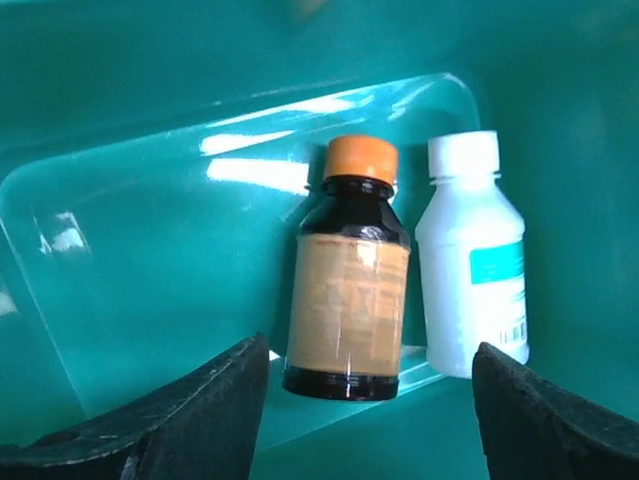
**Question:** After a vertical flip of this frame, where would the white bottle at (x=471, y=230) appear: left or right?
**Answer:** right

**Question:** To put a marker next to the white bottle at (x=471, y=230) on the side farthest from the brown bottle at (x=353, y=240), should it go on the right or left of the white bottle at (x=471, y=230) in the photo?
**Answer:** right

